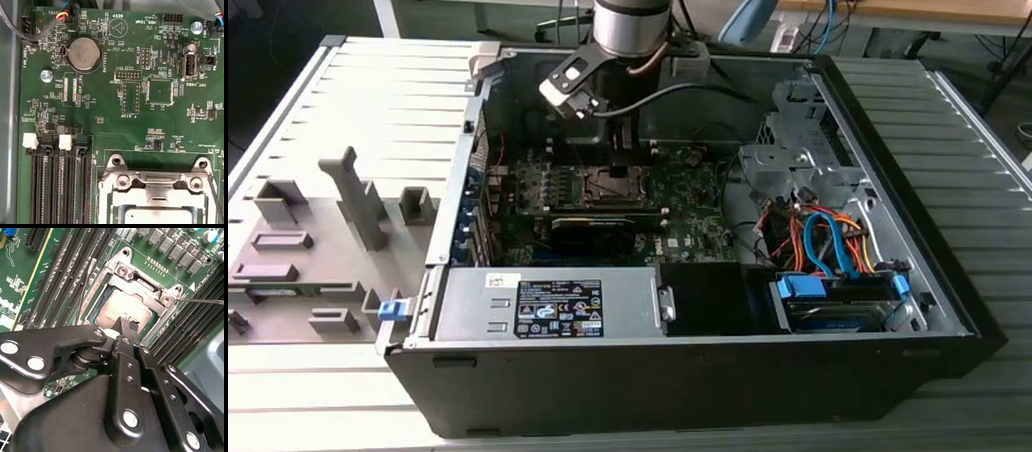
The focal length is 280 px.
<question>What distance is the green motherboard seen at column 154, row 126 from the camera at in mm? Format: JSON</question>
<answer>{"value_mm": 179}</answer>
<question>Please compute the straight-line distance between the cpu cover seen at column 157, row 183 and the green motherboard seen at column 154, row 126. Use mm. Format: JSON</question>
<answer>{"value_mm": 37}</answer>
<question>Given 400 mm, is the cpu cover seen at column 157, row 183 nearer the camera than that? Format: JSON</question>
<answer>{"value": true}</answer>
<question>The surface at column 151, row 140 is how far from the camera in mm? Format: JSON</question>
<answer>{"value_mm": 179}</answer>
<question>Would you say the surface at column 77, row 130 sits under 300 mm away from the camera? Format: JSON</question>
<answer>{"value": true}</answer>
